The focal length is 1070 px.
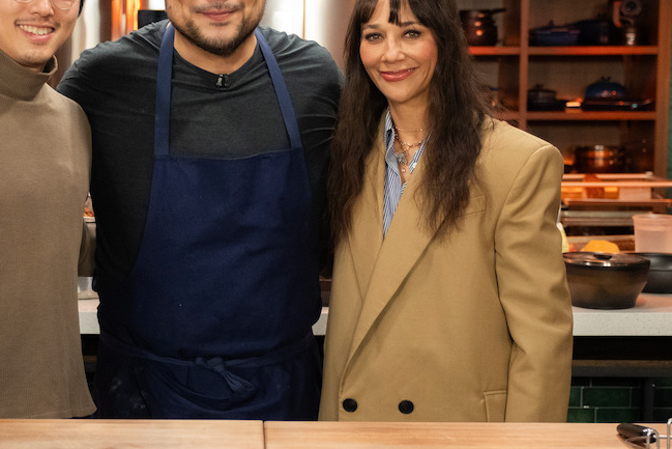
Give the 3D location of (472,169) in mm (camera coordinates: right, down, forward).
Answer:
(279, -113, 2239)

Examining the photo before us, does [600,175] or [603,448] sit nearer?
[603,448]

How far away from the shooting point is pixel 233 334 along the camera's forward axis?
233 centimetres

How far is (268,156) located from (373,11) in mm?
383

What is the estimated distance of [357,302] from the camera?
228cm

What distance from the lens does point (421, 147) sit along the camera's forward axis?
232 cm

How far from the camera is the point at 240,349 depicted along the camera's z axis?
91.6 inches

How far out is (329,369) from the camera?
231 cm

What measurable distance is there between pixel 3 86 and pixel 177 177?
17.1 inches

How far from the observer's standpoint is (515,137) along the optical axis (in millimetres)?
2300

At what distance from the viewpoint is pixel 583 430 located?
190 centimetres

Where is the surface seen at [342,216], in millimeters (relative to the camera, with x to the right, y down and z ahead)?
(12, -18, 2334)

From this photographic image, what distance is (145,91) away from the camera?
2.38 metres

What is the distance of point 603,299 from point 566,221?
3012 mm

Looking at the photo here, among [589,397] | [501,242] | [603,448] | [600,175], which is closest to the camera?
[603,448]

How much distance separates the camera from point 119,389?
2392 mm

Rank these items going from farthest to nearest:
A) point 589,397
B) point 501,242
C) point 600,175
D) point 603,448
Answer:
point 600,175 → point 589,397 → point 501,242 → point 603,448

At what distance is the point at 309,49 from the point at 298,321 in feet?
2.15

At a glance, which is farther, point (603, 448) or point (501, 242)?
point (501, 242)

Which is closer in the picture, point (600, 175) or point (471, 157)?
point (471, 157)

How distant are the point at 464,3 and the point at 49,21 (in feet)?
17.2

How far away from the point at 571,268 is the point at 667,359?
1.21ft

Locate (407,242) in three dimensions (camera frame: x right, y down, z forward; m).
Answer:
(0.14, 0.04, 2.22)
